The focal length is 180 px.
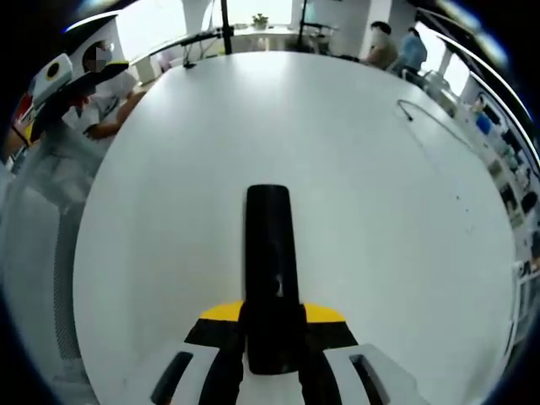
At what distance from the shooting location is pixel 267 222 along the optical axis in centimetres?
13.1

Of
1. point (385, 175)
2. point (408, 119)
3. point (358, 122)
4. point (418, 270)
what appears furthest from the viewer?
point (408, 119)

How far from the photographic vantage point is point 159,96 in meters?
0.277

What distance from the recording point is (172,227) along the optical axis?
14.7 cm

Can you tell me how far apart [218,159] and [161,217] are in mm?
85

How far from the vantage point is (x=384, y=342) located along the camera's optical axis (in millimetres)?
104

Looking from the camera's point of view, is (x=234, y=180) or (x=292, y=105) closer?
(x=234, y=180)

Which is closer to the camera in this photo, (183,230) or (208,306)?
(208,306)

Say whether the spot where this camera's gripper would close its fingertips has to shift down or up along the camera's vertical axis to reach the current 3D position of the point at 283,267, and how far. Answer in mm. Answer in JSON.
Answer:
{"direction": "up", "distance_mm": 21}

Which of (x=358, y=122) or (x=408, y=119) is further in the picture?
(x=408, y=119)

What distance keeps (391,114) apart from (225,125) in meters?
0.323

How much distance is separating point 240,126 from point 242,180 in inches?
3.60

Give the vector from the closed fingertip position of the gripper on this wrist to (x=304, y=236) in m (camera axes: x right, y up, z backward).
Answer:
(0.016, 0.039, -0.019)

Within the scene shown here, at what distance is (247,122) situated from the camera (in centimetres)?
21.2

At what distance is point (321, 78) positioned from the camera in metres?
0.309

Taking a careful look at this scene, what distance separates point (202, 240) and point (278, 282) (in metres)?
0.074

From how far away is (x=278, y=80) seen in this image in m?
0.286

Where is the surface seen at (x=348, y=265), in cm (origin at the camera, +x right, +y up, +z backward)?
(6.5, -4.1, -13.6)

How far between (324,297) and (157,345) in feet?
0.489

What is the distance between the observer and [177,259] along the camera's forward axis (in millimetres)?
135

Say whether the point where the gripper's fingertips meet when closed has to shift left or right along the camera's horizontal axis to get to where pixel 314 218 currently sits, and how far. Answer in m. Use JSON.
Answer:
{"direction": "right", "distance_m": 0.027}

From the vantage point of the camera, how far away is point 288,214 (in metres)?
0.139

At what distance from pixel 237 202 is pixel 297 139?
10.8 centimetres

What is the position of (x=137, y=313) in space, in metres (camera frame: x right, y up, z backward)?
(-0.120, -0.087, -0.110)

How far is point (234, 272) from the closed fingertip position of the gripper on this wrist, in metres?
0.042

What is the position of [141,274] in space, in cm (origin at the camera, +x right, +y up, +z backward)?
(-11.9, -5.3, -12.6)

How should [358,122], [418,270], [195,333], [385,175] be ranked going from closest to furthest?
[195,333], [418,270], [385,175], [358,122]
